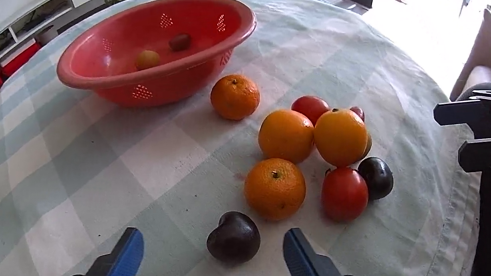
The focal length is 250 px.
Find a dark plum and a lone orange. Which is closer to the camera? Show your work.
Dark plum: at (376, 178), depth ≈ 13.9 cm
Lone orange: at (235, 96), depth ≈ 18.3 cm
Comparison: 13.9 < 18.3
Closer: dark plum
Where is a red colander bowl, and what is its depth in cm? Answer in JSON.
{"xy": [180, 88], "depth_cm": 18.4}
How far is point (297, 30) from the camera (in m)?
0.286
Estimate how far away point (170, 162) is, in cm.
18.6
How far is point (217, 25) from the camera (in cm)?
24.6
